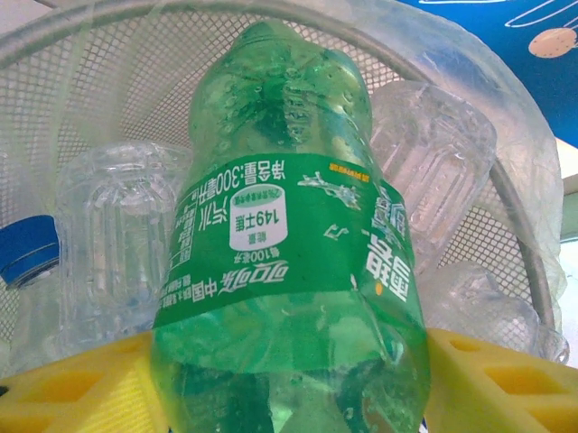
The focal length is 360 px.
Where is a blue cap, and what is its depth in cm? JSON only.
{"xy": [27, 248], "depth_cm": 14.6}
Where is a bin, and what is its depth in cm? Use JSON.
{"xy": [118, 81], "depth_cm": 15.2}
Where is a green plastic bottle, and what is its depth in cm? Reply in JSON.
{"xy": [289, 234], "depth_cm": 7.1}
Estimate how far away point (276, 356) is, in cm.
6.5
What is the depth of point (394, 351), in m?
0.071
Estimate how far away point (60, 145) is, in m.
0.144
